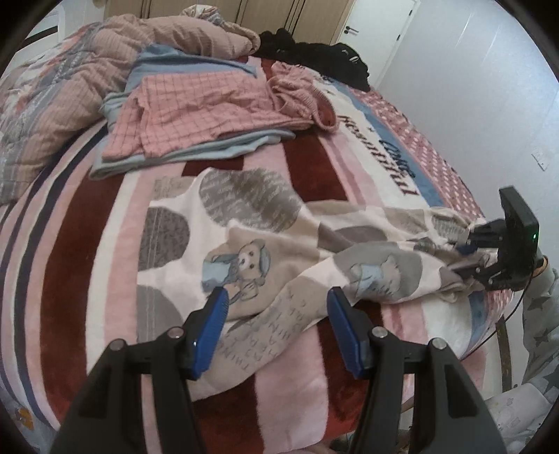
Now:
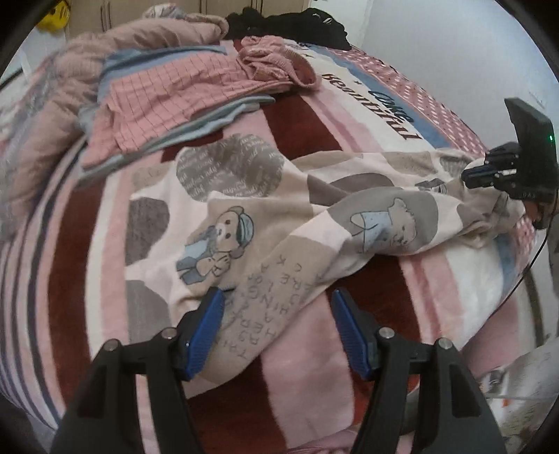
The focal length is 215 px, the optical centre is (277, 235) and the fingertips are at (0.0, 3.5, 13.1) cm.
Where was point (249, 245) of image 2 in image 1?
[266, 277]
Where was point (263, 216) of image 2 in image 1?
[279, 253]
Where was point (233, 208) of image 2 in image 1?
[255, 241]
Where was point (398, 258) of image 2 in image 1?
[381, 305]
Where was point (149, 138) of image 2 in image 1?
[173, 147]
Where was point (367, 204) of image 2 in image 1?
[365, 257]
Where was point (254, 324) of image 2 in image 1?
[259, 345]
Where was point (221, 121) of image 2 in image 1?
[244, 148]
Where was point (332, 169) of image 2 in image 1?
[338, 218]
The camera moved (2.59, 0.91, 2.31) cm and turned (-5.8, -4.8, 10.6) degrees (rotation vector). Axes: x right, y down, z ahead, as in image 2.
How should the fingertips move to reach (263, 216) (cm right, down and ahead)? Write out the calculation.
Match in image 1: (279, 253)
Lens distortion: small
With the camera's turn undone = (279, 253) rotated by (5.8, 4.8, -10.6) degrees = (298, 229)
Shift in x = 298 - 263 = 35 px
Pixels from centre = 298 - 277 = 21 px
Depth = (focal length × move right - pixels from centre × move ahead) / shift = (215 × 2.59 - 21 × 2.31) / 35 = (556.85 - 48.51) / 35 = 508.34 / 35 = 14.5 cm
Right of the camera = (x - centre x) × depth / focal length = (263 - 277) × 14.5 / 215 = -0.9 cm
Down from the camera = (y - centre y) × depth / focal length = (216 - 235) × 14.5 / 215 = -1.3 cm
From the fingertips = (right, down, depth) - fingertips = (-0.9, -1.3, 14.5) - (0.0, 3.5, 13.1) = (-0.9, -4.8, 1.4) cm
Would the fingertips close on that exact spot? no
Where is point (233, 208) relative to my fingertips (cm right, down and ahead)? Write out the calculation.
Match in image 1: (255, 241)
Lens distortion: small
With the camera's turn undone = (255, 241) rotated by (5.8, 4.8, -10.6) degrees = (272, 222)
Shift in x = 272 - 233 = 39 px
Pixels from centre = 272 - 277 = -5 px
Depth = (focal length × move right - pixels from centre × move ahead) / shift = (215 × 2.59 - (-5) × 2.31) / 39 = (556.85 - (-11.55)) / 39 = 568.4 / 39 = 14.6 cm
Right of the camera = (x - centre x) × depth / focal length = (233 - 277) × 14.6 / 215 = -3.0 cm
Down from the camera = (y - centre y) × depth / focal length = (208 - 235) × 14.6 / 215 = -1.8 cm
From the fingertips = (right, down, depth) - fingertips = (-3.0, -1.8, 14.6) - (0.0, 3.5, 13.1) = (-3.0, -5.3, 1.5) cm
Would the fingertips close on that exact spot? no
